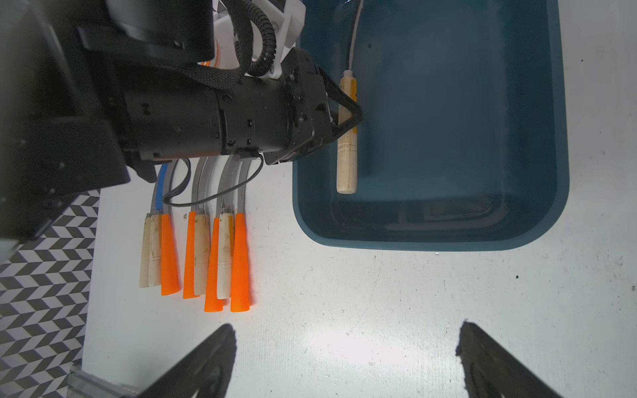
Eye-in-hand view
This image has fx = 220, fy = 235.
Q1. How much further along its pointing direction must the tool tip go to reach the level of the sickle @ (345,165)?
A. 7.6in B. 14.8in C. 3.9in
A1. A

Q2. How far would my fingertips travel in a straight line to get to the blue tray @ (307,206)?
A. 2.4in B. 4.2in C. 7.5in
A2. C

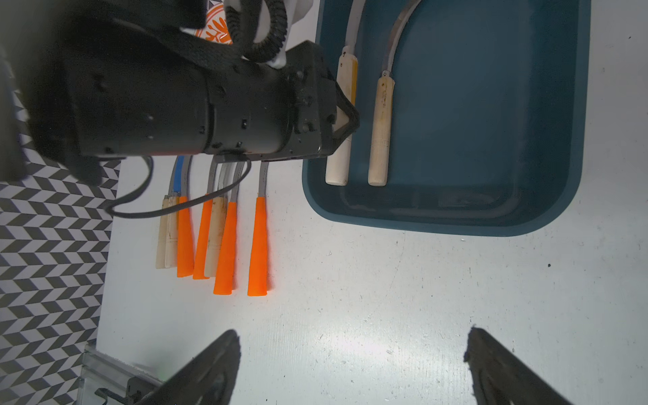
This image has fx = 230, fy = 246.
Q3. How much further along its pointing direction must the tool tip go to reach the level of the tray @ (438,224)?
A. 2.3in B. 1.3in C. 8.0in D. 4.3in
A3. D

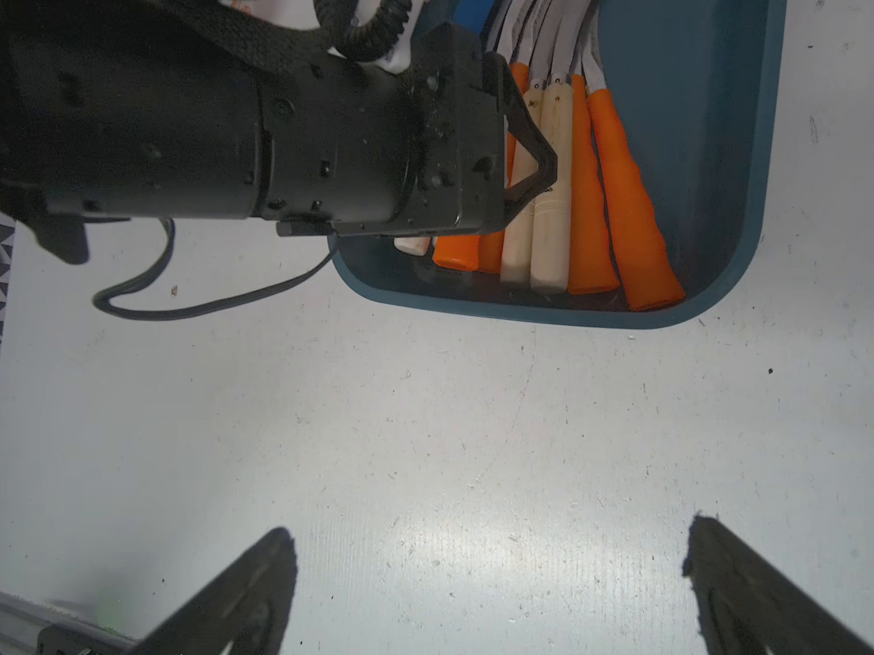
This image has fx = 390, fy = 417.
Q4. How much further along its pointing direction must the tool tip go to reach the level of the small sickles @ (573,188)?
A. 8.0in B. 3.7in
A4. A

